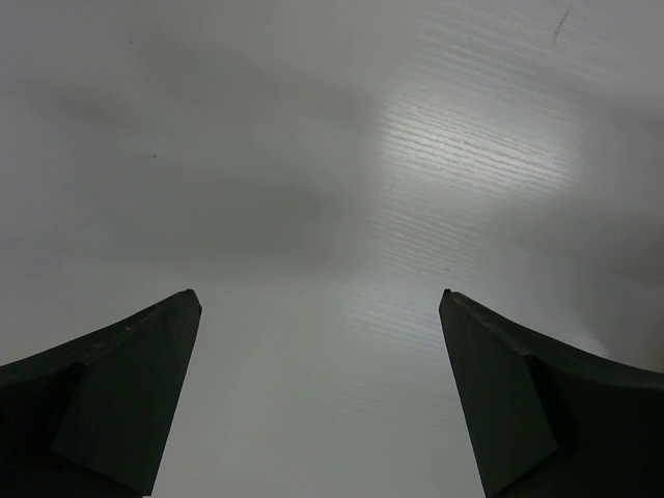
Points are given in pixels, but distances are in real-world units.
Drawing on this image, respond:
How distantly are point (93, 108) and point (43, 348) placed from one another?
0.502 feet

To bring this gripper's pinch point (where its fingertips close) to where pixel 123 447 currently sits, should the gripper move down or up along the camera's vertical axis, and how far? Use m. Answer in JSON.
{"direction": "down", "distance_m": 0.030}

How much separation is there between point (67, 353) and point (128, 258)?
0.15 m

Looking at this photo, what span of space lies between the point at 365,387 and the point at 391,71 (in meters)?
0.19

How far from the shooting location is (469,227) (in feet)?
0.75

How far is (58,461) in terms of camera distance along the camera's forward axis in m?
0.07

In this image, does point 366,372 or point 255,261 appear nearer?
point 255,261

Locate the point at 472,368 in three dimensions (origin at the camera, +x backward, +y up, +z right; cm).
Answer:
(-11.7, -3.4, 3.9)

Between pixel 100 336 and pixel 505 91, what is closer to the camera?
pixel 100 336

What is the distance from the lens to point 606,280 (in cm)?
24.5

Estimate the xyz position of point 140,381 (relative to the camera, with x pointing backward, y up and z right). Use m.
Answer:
(-0.106, -0.035, -0.052)

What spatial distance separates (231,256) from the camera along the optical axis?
0.23m

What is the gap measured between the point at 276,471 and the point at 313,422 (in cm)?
5.3

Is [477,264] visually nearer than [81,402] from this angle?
No

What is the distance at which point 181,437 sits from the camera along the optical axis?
10.97 inches

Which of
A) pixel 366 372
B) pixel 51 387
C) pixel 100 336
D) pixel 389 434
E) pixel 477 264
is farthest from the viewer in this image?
pixel 389 434

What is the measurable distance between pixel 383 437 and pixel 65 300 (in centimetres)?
22.3

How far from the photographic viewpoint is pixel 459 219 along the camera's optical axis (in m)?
0.23

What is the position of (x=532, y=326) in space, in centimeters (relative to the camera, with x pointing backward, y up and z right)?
(-25.5, -4.8, 12.4)

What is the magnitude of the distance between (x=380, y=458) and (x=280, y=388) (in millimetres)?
94

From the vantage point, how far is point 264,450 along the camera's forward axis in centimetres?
28.6

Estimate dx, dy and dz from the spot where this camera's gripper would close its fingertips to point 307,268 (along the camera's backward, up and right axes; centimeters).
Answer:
(-8.6, 0.8, -1.0)

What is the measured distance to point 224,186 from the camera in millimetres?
215

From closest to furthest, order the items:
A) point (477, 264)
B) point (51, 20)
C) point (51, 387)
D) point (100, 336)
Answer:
point (51, 387) → point (100, 336) → point (51, 20) → point (477, 264)

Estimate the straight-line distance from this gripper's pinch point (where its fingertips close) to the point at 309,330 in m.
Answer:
0.11

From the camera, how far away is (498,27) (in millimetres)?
191

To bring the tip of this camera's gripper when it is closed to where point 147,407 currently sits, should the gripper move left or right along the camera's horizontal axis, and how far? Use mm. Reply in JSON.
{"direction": "left", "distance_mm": 45}
